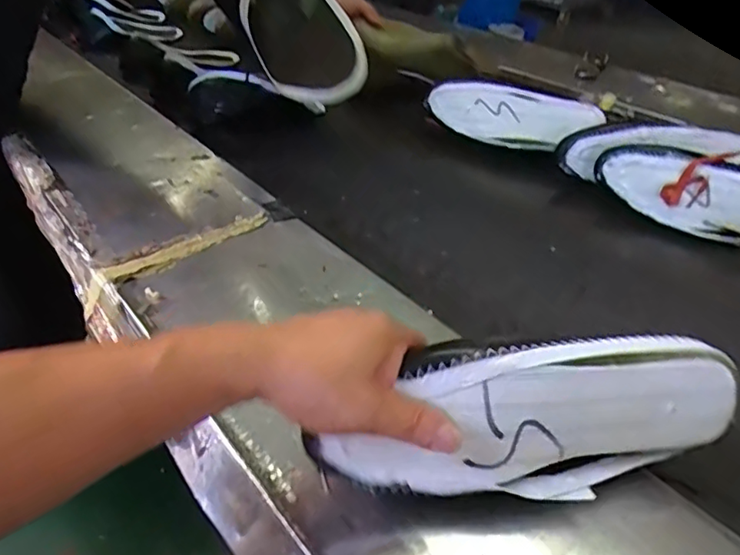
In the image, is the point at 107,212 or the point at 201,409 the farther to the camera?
the point at 107,212

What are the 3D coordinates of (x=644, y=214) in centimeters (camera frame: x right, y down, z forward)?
(35.1, -8.2, 78.1)

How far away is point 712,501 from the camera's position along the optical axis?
444mm

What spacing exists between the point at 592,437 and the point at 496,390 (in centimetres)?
7.3

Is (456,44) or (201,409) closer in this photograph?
(201,409)

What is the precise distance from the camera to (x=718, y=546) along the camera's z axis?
37.9cm

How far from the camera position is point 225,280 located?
1.946 feet

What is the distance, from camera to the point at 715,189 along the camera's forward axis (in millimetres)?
743

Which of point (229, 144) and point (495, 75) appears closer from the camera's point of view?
point (229, 144)

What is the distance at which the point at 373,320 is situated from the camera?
342 millimetres

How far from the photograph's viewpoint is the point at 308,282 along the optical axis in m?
0.590

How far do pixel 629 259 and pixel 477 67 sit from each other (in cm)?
49.9

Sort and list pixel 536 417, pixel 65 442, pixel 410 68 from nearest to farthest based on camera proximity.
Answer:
pixel 65 442
pixel 536 417
pixel 410 68

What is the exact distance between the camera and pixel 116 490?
107.7cm

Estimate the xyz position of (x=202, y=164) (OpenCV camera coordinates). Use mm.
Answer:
(-232, -156, 786)

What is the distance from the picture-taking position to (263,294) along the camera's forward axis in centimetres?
57.9

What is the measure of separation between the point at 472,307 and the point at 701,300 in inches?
9.86

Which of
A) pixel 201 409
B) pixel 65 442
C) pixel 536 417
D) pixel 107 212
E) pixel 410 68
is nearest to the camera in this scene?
pixel 65 442

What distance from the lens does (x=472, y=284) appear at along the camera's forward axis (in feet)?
2.136

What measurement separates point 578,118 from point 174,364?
2.637 feet

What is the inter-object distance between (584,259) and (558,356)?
38.3 centimetres

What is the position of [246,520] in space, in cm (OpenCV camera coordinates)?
(-8.3, 16.2, 38.3)

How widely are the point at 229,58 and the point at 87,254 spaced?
3.017ft
